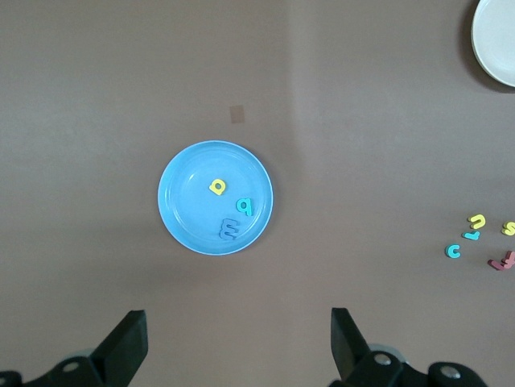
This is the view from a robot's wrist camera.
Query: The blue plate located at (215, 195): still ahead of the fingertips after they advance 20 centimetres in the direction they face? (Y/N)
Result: Y
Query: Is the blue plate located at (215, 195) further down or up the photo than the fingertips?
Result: Up
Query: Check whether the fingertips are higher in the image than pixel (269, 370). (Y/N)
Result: Y
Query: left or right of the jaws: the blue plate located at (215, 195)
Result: Left
